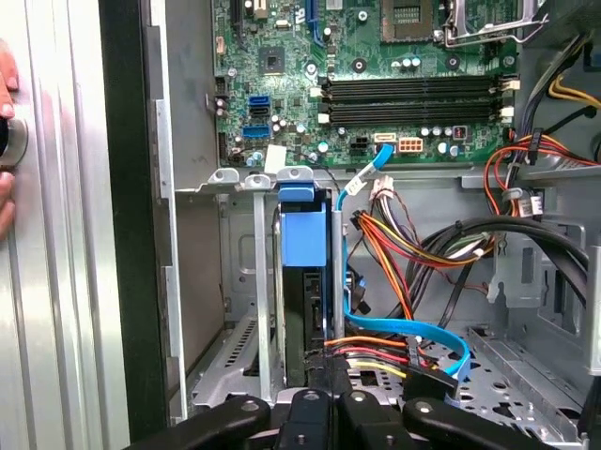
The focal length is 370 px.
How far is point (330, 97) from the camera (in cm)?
30.4
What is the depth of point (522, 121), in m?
0.30
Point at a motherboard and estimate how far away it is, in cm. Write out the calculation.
Location: (329, 80)
Endpoints: (215, 84), (517, 84)
Size in pixels = 517 - 215 = 302 px
True size ~ 24.1 cm
Depth = focal length * true size / size in pixels = 370 * 24.1 / 302 = 29.5 cm
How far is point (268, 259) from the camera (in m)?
0.19
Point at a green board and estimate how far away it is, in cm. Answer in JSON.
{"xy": [240, 55], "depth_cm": 31.3}
